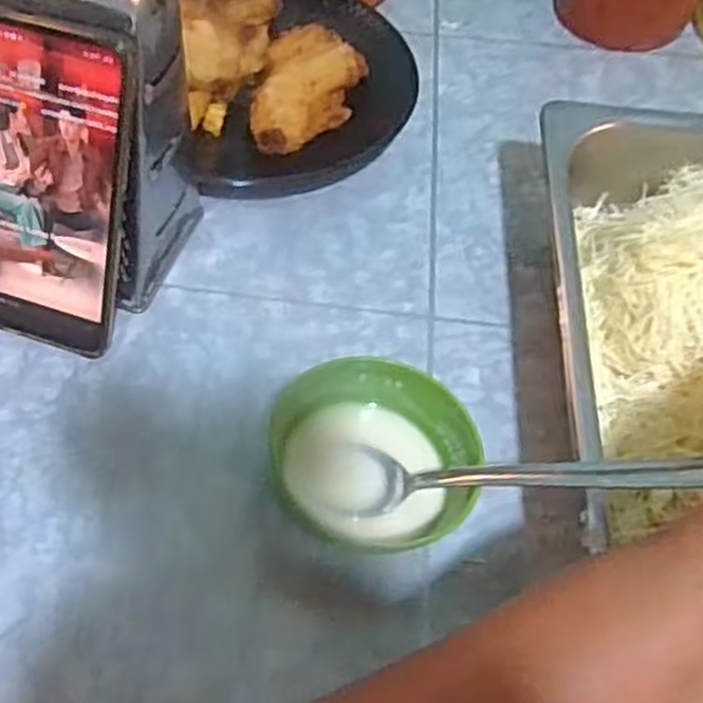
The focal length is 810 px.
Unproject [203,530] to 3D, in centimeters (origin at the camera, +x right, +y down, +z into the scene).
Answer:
(-7.2, 8.5, 37.6)

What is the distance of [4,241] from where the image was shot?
38.4 cm

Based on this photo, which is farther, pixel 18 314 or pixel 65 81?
pixel 18 314

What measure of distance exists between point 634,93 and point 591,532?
1.217 feet

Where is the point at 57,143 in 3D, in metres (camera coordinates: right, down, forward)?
(-0.135, -0.096, 0.353)

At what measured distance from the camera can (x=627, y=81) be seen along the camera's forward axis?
624mm

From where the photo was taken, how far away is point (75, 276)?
39.0 centimetres

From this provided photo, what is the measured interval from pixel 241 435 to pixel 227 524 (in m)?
0.05

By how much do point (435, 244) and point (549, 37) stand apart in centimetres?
22.6

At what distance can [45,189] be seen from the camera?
1.200 ft

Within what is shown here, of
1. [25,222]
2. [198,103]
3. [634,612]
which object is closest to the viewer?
[634,612]

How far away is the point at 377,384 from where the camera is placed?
403 mm

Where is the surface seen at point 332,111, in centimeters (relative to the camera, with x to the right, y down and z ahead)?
(-1.8, -14.8, 52.0)

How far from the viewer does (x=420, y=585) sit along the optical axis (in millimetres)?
382

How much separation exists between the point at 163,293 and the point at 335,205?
125 millimetres

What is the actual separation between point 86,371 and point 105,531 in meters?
0.09

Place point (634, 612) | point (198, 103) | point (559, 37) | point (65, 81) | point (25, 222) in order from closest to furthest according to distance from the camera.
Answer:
point (634, 612)
point (65, 81)
point (25, 222)
point (198, 103)
point (559, 37)

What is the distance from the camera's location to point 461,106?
580 mm

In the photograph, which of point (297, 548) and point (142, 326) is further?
point (142, 326)

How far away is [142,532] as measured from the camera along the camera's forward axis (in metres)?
0.37

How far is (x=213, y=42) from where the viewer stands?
0.52m

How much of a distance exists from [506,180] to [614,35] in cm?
16.3

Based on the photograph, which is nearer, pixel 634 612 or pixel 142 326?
pixel 634 612
